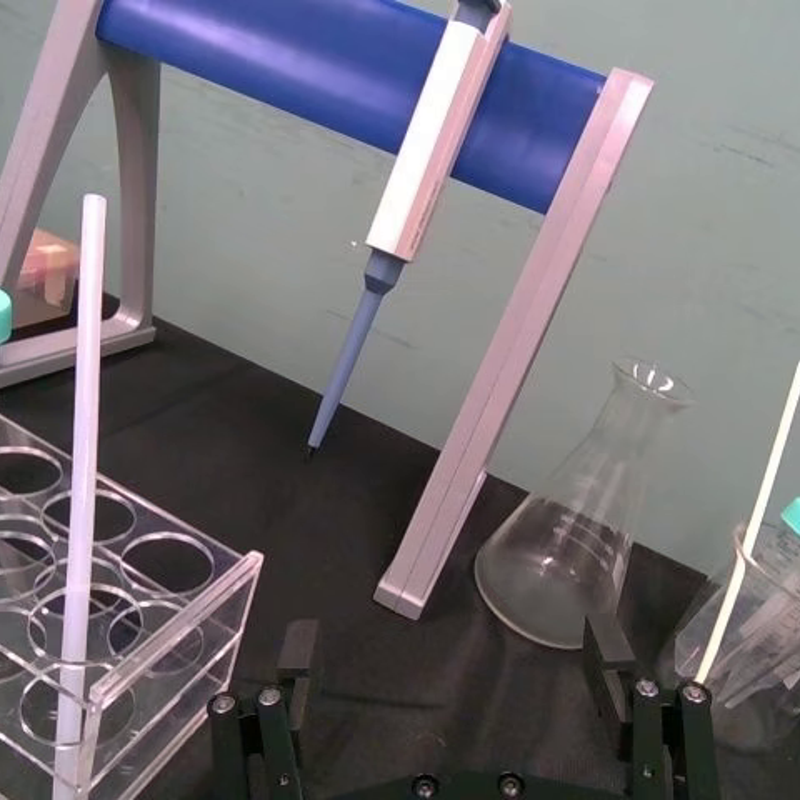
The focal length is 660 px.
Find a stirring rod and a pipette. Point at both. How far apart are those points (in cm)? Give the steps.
Stirring rod: pixel (94, 217), depth: about 20.7 cm
Pipette: pixel (475, 32), depth: about 27.6 cm
Offset across the image: about 16.2 cm
Depth offset = 27.6 - 20.7 = 6.9 cm
Straight-line distance = sqrt(offset across the image^2 + depth offset^2) = sqrt(16.2^2 + 6.9^2) = 17.6 cm
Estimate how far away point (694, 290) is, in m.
0.651
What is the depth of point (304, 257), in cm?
77.9
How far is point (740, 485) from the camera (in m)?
0.698
